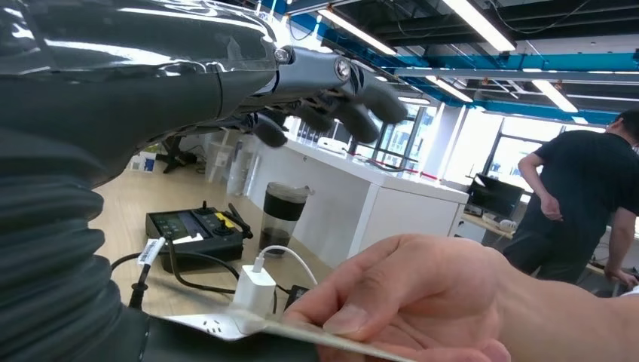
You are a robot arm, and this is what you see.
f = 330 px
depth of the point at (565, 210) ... 1.8 m.
